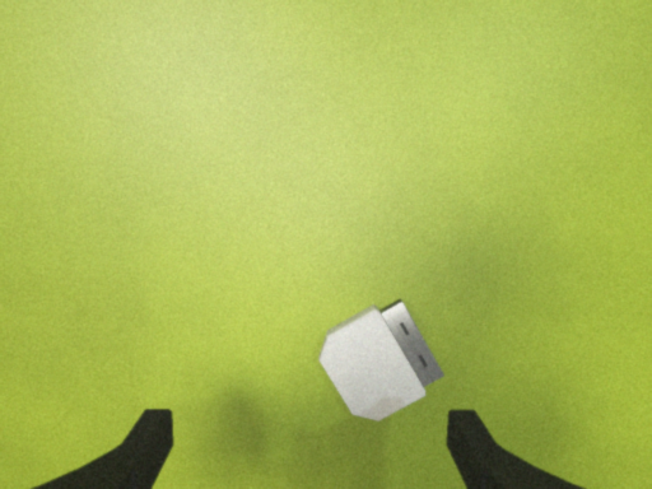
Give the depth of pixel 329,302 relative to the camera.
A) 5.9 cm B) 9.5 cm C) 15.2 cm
C) 15.2 cm
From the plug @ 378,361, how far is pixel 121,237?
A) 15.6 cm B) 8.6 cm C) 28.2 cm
B) 8.6 cm
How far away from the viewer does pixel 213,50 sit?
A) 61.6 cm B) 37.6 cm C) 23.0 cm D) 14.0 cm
D) 14.0 cm
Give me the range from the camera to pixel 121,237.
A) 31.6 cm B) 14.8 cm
B) 14.8 cm
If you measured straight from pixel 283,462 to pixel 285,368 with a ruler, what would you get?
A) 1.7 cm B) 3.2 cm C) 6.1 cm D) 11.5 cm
B) 3.2 cm
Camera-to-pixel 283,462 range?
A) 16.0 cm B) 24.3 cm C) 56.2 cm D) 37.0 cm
A) 16.0 cm
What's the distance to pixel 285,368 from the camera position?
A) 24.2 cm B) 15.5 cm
B) 15.5 cm
